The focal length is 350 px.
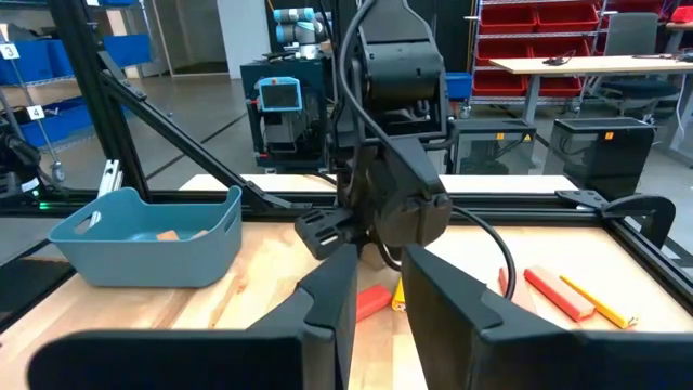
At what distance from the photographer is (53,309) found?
1.326 ft

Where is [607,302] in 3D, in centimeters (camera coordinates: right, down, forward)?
(28.2, 11.6, 37.5)

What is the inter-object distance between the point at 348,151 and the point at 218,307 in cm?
24.1

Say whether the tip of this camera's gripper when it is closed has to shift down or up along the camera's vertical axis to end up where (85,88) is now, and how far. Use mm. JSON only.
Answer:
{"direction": "up", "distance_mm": 170}

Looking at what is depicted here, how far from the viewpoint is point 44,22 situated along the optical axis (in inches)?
123.14

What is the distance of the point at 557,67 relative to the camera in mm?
2594

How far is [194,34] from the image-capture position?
496.3cm

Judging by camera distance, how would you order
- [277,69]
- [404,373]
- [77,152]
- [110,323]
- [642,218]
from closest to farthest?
[404,373], [110,323], [642,218], [277,69], [77,152]

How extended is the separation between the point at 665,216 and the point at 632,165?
74.97 inches

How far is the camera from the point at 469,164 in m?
2.158

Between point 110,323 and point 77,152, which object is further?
point 77,152

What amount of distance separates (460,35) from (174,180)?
3.127m

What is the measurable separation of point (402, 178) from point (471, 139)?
78.02 inches

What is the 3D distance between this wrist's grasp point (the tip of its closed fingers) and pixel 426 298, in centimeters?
2.8

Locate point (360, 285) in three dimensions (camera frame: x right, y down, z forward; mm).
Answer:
(14, 107, 418)

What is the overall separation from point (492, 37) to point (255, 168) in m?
2.657

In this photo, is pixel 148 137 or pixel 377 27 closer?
pixel 377 27

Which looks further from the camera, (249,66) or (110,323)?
(249,66)

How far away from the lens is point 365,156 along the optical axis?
306mm

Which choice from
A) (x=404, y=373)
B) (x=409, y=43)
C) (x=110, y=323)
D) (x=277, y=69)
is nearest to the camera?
(x=409, y=43)

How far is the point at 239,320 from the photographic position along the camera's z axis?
377 mm

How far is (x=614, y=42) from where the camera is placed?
2833mm

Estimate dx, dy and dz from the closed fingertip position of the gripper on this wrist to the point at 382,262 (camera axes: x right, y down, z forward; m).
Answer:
(0.033, 0.065, 0.332)

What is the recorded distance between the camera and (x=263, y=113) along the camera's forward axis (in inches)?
100.51

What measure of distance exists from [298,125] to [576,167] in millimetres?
1852

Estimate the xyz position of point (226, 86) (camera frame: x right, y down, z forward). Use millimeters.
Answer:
(-1748, -1588, 5019)

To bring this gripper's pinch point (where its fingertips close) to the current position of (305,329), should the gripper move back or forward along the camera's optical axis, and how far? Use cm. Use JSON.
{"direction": "back", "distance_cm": 5.3}
